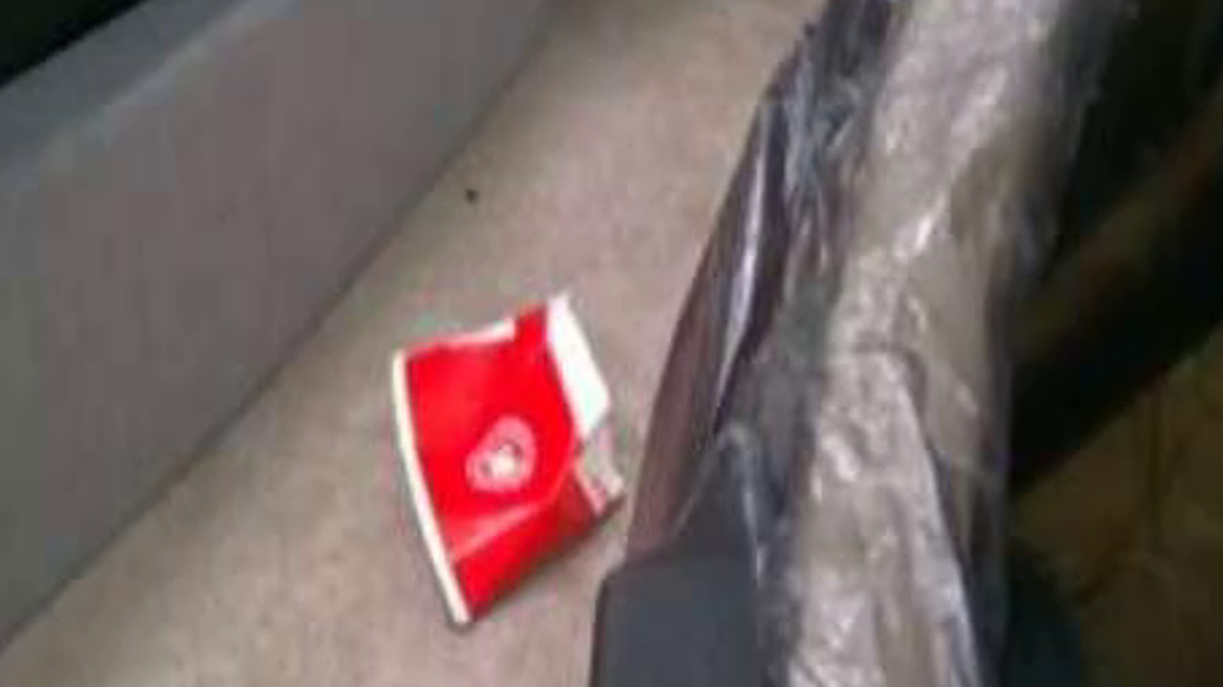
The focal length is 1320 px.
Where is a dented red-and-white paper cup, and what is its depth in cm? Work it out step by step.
Location: (507, 453)
Edge pixels: (469, 333), (547, 556)
Size in the image = sqrt((547 - 469)^2 + (556 - 333)^2) = 236 px
True size ≈ 12.4 cm
Distance from the camera = focal length * true size / size in the image = 1320 * 12.4 / 236 = 69.4 cm
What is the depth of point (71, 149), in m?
0.55
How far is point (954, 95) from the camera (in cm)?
12.4
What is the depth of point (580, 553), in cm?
66.6
